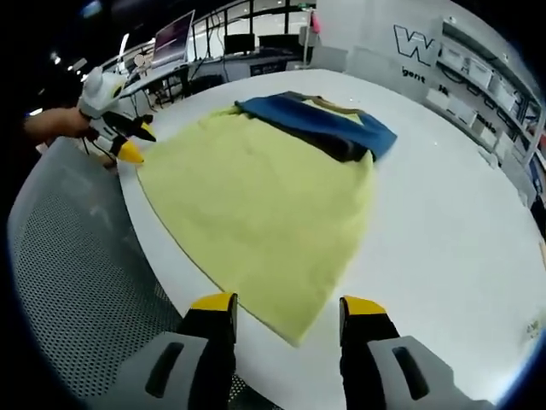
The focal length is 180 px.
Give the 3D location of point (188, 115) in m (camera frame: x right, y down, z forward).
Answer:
(-0.232, -0.239, 0.348)

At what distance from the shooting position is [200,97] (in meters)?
0.444

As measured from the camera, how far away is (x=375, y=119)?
1.071 ft

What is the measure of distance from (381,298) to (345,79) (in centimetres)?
93.7

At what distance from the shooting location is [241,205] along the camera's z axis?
17.8 centimetres

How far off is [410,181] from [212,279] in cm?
27.8

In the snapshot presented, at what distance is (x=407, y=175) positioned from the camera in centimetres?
22.3

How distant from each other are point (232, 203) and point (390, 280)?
0.558 ft

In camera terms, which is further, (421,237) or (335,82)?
(335,82)

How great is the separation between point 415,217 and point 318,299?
15.4 cm

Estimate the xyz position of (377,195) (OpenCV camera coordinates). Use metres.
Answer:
(0.113, -0.022, 0.194)

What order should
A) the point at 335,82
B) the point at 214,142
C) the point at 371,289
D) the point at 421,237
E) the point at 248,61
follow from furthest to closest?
the point at 248,61 → the point at 335,82 → the point at 214,142 → the point at 421,237 → the point at 371,289

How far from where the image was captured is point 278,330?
111 mm

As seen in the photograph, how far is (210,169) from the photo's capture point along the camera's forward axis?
0.214 metres

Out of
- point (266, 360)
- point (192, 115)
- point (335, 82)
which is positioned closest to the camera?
point (266, 360)

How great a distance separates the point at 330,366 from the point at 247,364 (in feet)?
0.197

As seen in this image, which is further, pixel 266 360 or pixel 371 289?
pixel 371 289

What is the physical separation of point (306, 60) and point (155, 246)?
280.5 centimetres

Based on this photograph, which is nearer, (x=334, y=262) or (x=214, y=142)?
(x=334, y=262)

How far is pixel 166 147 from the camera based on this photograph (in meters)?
0.256

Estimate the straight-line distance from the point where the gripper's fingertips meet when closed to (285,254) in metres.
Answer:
0.031

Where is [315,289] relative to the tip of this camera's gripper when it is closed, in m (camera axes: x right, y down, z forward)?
(0.014, 0.004, 0.002)

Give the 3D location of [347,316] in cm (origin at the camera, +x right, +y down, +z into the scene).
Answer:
(3.3, 5.3, 7.8)

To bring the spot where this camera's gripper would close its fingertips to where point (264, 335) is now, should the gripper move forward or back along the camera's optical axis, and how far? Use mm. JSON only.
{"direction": "back", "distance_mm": 18}

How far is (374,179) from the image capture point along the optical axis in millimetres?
211

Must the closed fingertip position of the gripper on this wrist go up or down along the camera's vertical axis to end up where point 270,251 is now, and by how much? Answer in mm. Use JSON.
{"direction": "up", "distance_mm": 24}

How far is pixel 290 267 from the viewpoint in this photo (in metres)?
0.141
